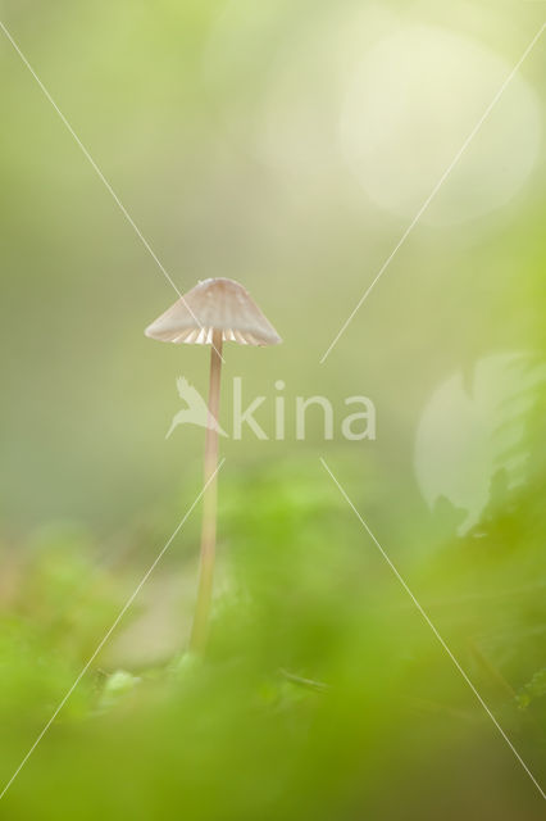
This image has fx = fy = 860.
**The spot at 517,465 is how far from the camera? (Unit: m)**
0.082

**Is the distance from the camera to the spot at 474,668 smaller than the distance from the camera to the mushroom stem at 208,502?**
yes

**Give the depth of the mushroom cap at 214,317 relative to the camera. (Unit: m)**
0.122

**How far back from the lens is the mushroom at 212,327? (Unit: m)**
0.122

